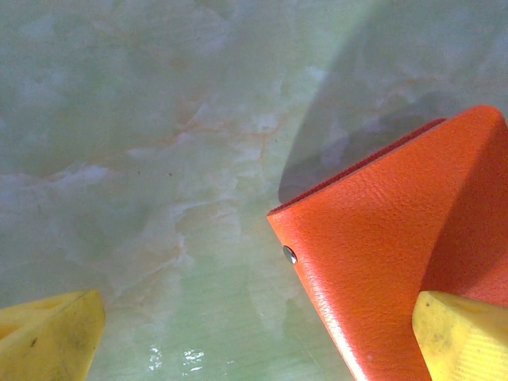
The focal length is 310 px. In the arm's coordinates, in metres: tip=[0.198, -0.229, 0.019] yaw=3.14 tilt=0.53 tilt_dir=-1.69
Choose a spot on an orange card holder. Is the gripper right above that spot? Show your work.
Orange card holder: at (411, 221)
Going straight down, the gripper lands at: (256, 280)
Error right in the image ~ 0.044 m
Error up in the image ~ 0.021 m
Image right, in the arm's axes = (cos(yaw), sin(yaw)) = (cos(3.14), sin(3.14)) = (-1.000, 0.002)
Image up, in the arm's axes = (-sin(yaw), cos(yaw)) = (-0.002, -1.000)
Move = error right * image right + error up * image up = 0.044 * (-1.000, 0.002) + 0.021 * (-0.002, -1.000) = (-0.044, -0.021) m
Target = tip + move = (0.198, -0.229) + (-0.044, -0.021) = (0.154, -0.250) m
Length of the move = sqrt((-0.044)**2 + (-0.021)**2) = 0.049 m
Lined up (within 0.02 m)? 0.049 >= 0.02, so no
